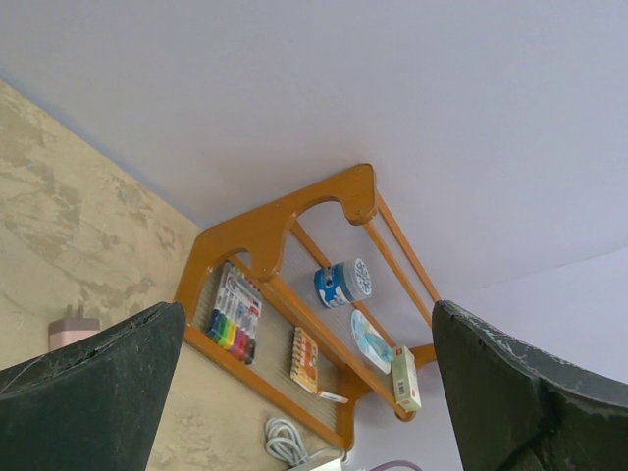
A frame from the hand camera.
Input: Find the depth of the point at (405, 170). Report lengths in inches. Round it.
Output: 23 inches.
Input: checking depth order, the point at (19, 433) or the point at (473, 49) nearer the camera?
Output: The point at (19, 433).
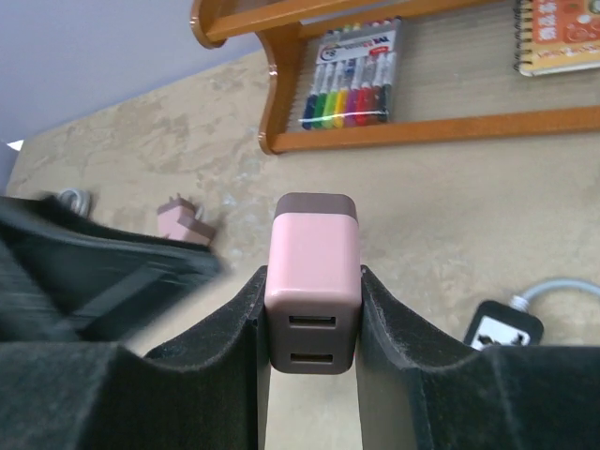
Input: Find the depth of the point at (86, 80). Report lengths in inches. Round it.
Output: 27 inches.
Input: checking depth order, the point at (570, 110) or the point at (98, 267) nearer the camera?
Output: The point at (98, 267).
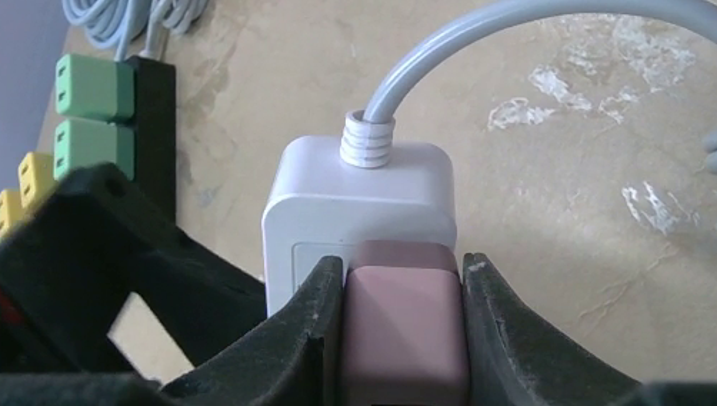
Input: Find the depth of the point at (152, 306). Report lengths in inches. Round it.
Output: 10 inches.
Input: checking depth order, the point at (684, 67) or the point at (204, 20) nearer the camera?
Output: The point at (684, 67).
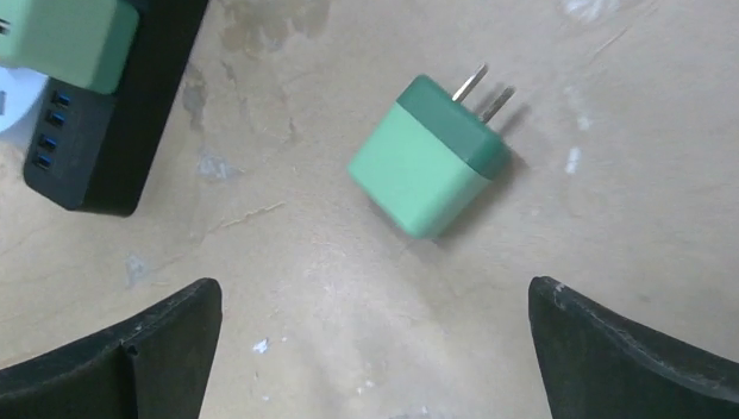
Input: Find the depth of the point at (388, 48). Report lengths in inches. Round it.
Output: 9 inches.
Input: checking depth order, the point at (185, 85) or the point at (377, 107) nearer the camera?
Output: The point at (377, 107).
